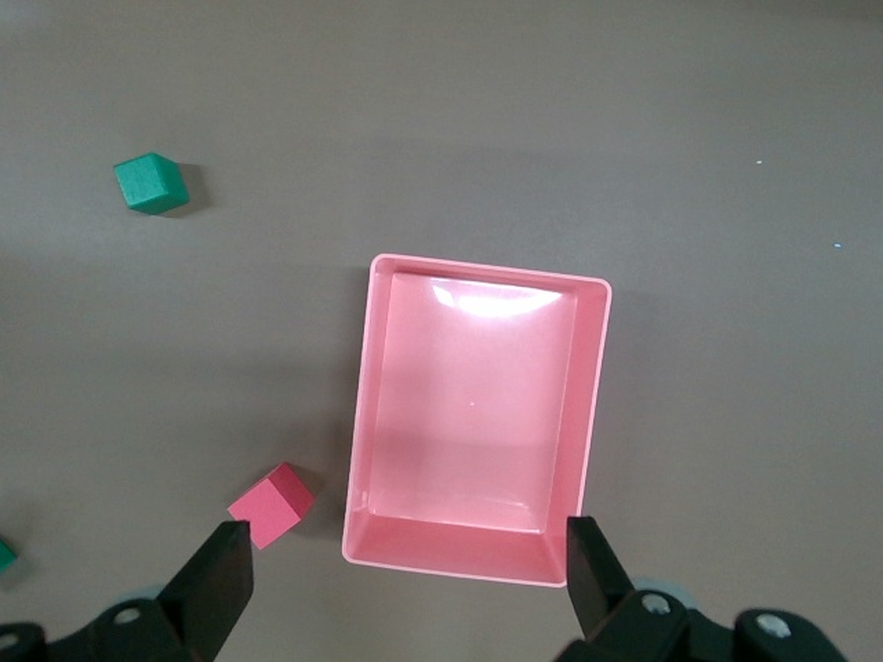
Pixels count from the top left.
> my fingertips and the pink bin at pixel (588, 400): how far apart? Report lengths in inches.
16.3 inches.
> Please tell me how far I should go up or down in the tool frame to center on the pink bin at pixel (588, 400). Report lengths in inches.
Down 2.1 inches.
